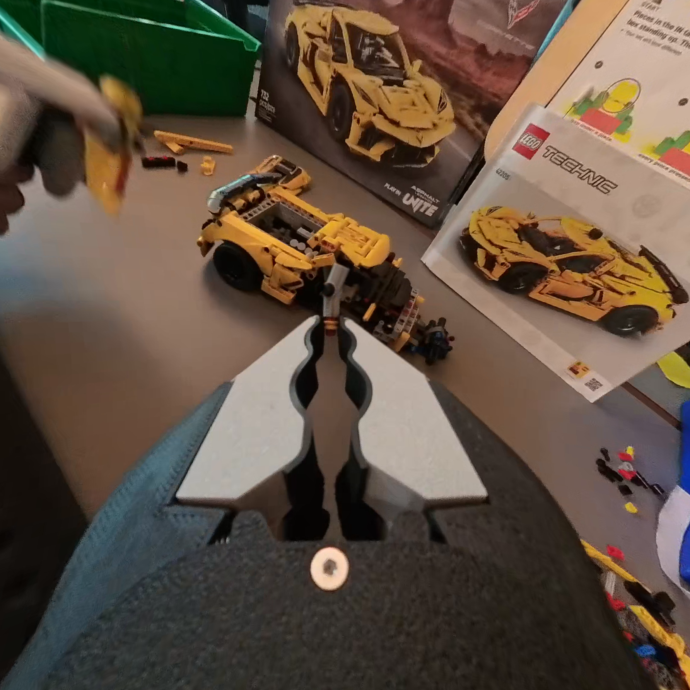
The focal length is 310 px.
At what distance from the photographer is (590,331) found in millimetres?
355

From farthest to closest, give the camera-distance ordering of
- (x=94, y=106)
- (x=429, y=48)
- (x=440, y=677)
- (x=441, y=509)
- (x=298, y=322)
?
(x=429, y=48)
(x=298, y=322)
(x=94, y=106)
(x=441, y=509)
(x=440, y=677)

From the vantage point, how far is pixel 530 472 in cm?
7.0

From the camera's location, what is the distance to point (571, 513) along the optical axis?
0.857 ft

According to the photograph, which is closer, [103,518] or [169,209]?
[103,518]

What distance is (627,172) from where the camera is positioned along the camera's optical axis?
12.00 inches

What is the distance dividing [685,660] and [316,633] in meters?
0.324

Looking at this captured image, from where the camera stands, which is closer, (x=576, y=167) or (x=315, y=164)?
(x=576, y=167)

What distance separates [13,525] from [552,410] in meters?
0.424

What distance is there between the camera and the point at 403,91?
44.3 centimetres

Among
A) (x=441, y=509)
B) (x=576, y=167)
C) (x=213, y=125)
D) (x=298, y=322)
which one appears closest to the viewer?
(x=441, y=509)

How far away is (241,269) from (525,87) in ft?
1.256

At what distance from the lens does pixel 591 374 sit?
14.25 inches

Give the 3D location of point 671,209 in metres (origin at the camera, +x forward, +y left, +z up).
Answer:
(0.297, -0.295, 0.122)

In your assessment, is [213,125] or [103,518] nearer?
[103,518]

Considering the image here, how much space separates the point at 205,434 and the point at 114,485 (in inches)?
5.91

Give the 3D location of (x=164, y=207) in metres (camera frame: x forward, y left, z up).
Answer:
(0.342, 0.200, 0.149)

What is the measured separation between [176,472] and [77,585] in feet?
0.074

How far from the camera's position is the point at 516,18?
14.24 inches

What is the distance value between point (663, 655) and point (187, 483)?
32.5 centimetres

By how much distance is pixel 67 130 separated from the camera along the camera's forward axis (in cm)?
18.6

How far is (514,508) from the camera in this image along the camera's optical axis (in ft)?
0.203

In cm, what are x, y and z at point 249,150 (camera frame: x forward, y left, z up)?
(49.2, 15.1, 30.1)
